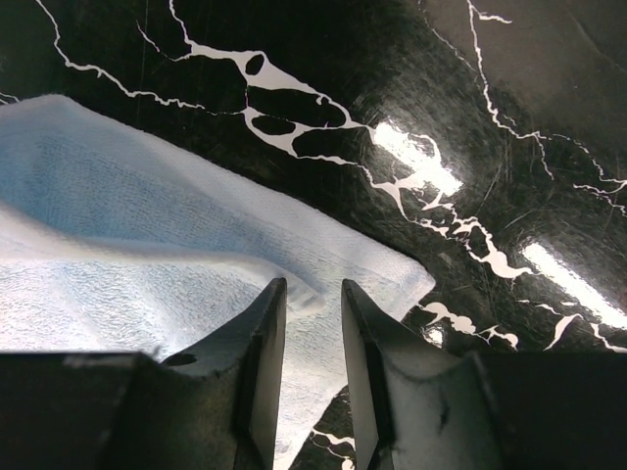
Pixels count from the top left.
range to the surface at (441, 222) (centimetres) = 15.0
depth at the surface at (43, 125) (centimetres) = 13.0
Distance (the surface at (332, 41), the surface at (43, 125)) (centimetres) = 10.2
which farther the surface at (92, 232) vs the surface at (258, 366) = surface at (92, 232)
the surface at (240, 68) observed depth (centimetres) = 12.3
